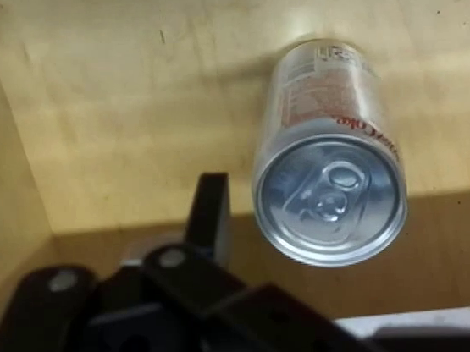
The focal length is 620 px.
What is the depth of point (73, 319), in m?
0.099
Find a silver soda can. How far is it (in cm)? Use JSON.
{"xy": [329, 180], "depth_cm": 21.4}
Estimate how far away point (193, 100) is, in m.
0.314
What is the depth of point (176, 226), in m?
0.340
